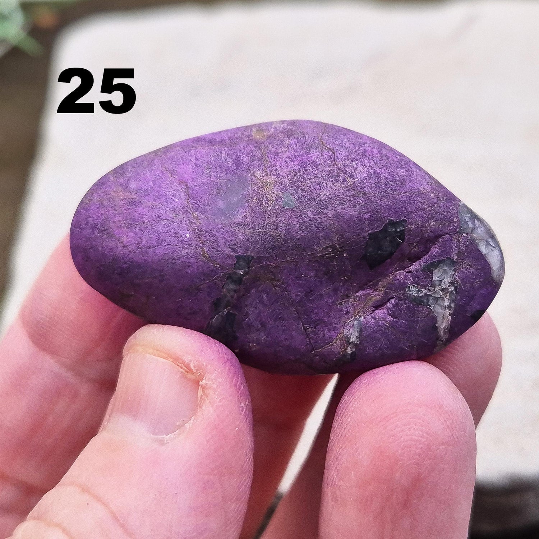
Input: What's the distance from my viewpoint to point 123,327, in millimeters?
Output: approx. 129 millimeters
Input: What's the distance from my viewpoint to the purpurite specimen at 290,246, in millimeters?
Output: approx. 110 millimeters
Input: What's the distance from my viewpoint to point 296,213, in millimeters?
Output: approx. 110 millimeters
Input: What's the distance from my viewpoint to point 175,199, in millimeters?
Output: approx. 110 millimeters
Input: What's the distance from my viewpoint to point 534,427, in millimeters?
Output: approx. 153 millimeters
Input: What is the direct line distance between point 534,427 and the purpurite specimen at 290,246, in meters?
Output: approx. 0.068 meters
